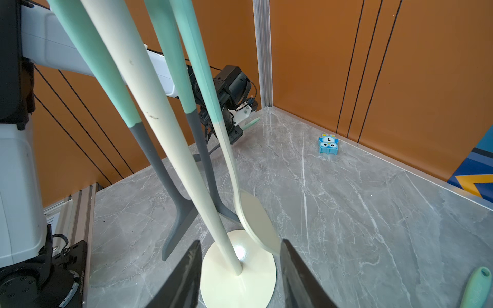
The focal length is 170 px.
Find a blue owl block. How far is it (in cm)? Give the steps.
Position in the image: (327, 141)
Edge pixels: (319, 144), (337, 144)
Size in the image = 337 - 319 = 18 px
Physical size ≈ 5.1 cm
Depth = focal length × physical size / size in the image = 170 × 5.1 / 18 = 48.2 cm
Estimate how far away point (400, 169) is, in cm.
42.4
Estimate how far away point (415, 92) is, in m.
0.384
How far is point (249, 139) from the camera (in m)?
0.613
